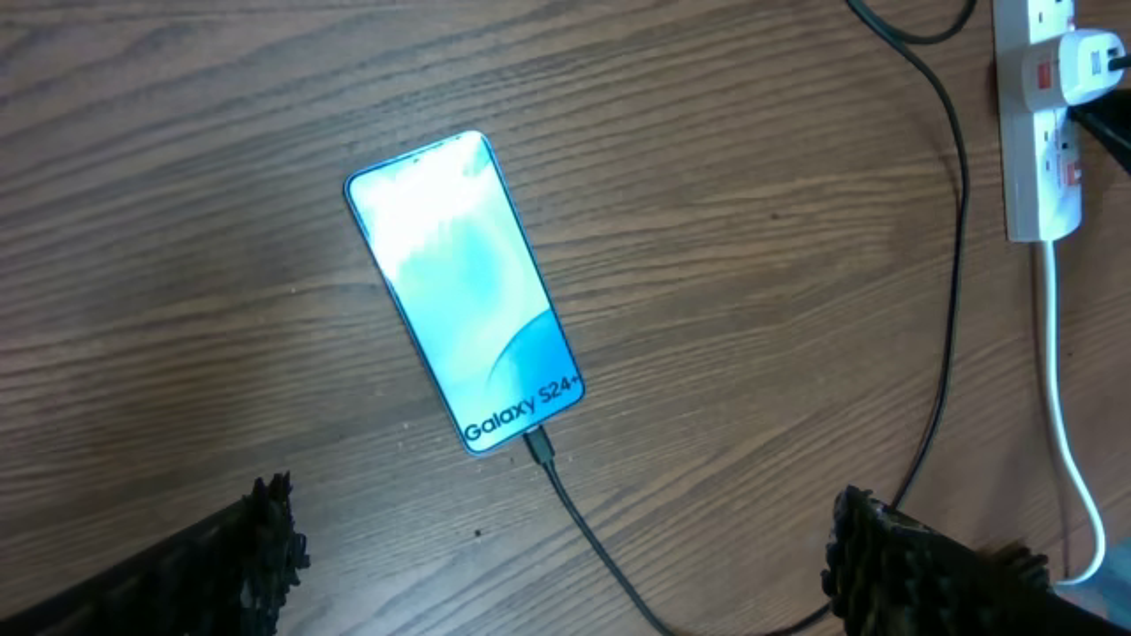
the phone at (430, 196) real width (meters): 0.073
length of the phone at (430, 196) (meters): 0.158
